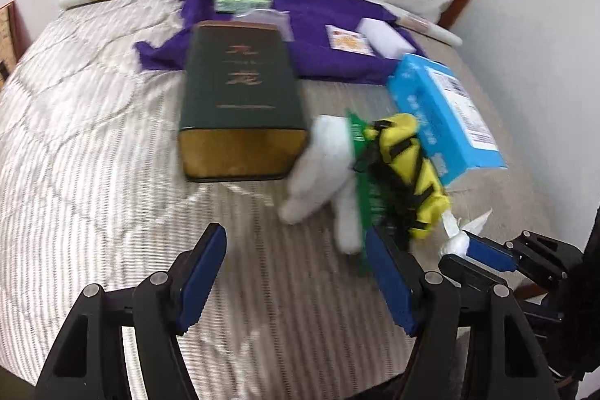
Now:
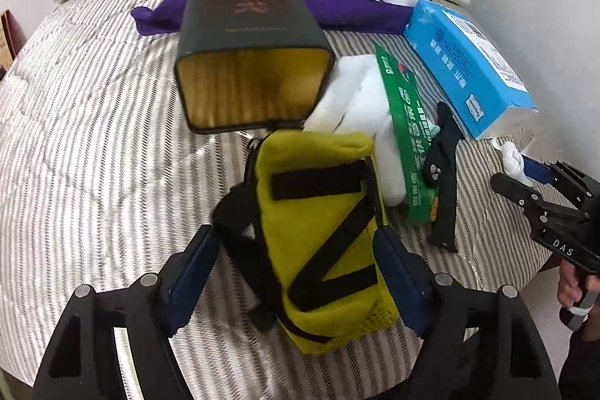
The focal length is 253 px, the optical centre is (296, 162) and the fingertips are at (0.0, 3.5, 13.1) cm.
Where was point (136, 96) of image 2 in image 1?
[137, 136]
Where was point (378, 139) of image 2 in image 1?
[342, 200]
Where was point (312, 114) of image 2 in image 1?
[289, 175]
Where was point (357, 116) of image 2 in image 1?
[326, 182]
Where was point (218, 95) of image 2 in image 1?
[210, 155]
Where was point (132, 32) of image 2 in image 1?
[134, 63]
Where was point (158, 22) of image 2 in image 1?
[160, 60]
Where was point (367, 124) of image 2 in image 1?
[334, 188]
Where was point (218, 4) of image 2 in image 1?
[216, 68]
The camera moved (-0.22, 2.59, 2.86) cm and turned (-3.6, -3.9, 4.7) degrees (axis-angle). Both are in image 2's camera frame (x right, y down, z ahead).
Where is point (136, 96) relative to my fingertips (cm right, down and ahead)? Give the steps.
Match in image 1: (137, 136)
Lens distortion: too large to triangulate
Estimated depth ≈ 15.5 cm
Right of the camera ≈ -11.8 cm
Down from the camera ≈ -4.9 cm
From the fingertips = (right, down, depth) - fingertips = (-11.8, -4.9, 15.5) - (0.0, 3.5, 13.1) = (-11.8, -8.4, 2.4) cm
Between the fingers? no
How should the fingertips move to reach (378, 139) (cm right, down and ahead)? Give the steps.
Match in image 1: (342, 200)
Lens distortion: small
Corrected for the turn = (342, 200) rotated by (3.6, 3.9, -4.7) degrees = (362, 180)
Parallax in y = 180 - 139 = 41 px
Pixels from centre = 180 - 162 = 18 px
Depth = (focal length × move down - pixels from centre × move ahead) / parallax = (253 × 2.59 - 18 × 2.86) / 41 = (655.27 - 51.48) / 41 = 603.79 / 41 = 14.7 cm
Right of the camera ≈ 5.0 cm
Down from the camera ≈ -1.4 cm
From the fingertips = (right, down, depth) - fingertips = (5.0, -1.4, 14.7) - (0.0, 3.5, 13.1) = (5.0, -4.9, 1.6) cm
Between the fingers? no
